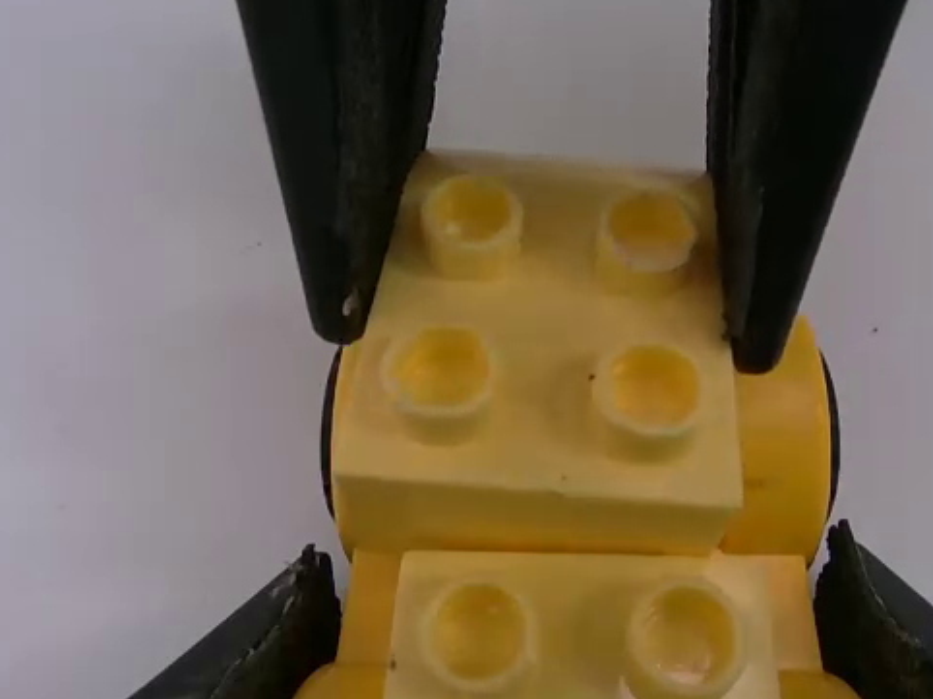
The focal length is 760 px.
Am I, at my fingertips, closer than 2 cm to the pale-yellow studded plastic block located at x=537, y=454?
No.
